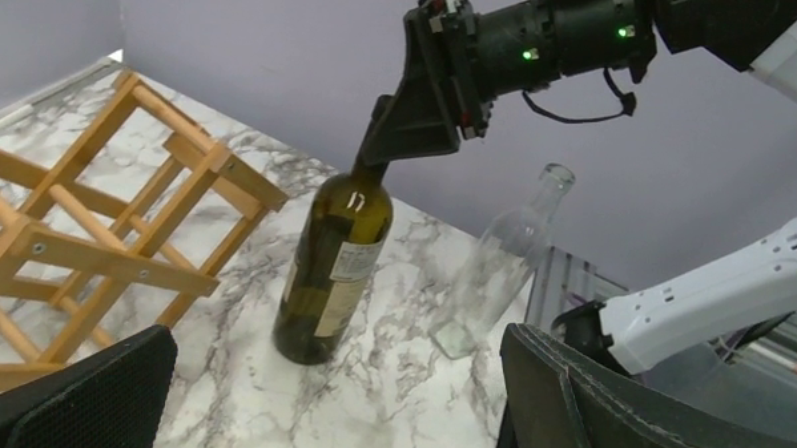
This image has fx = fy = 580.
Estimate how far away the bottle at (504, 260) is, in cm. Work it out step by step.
True size ≈ 6.5 cm
Edge pixels: (477, 241), (528, 277)
Apparent size = √((528 − 477)² + (277 − 241)²) = 62 px
Depth = focal length × true size / apparent size = 580 × 6.5 / 62 = 60.8 cm
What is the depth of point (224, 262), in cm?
54.2
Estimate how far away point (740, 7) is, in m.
0.330
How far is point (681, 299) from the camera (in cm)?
50.7
